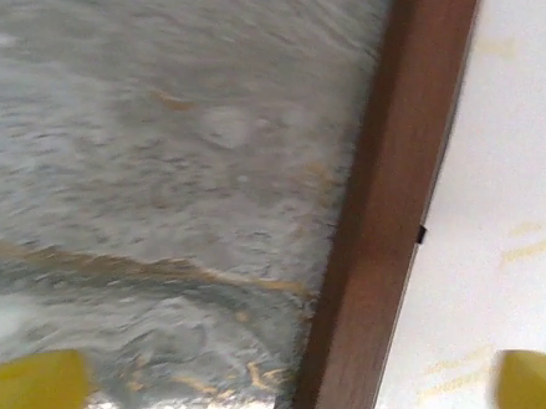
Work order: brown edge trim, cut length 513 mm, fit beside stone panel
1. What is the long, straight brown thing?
Strip
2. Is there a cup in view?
No, there's no cup.
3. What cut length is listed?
The listed cut length is 513 mm.
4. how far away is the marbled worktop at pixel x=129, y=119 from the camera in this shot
about 4.4 in
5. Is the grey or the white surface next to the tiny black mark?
White
